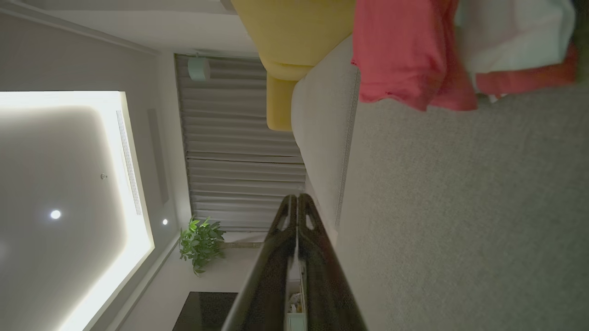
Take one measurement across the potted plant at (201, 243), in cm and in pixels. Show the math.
True span ~ 75.7 cm
Opposite edges: (200, 273), (203, 222)
Span in the image = sqrt((203 - 200)**2 + (273 - 222)**2) = 51 px
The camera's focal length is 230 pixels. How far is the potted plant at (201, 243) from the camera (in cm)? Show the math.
Distance = focal length * true span / span in the image = 230 * 75.7 / 51 = 341.4 cm
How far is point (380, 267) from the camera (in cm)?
24.5
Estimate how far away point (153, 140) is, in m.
3.367
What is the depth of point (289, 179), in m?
3.979
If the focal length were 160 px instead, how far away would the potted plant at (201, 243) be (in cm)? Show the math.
Distance = focal length * true span / span in the image = 160 * 75.7 / 51 = 237.5 cm
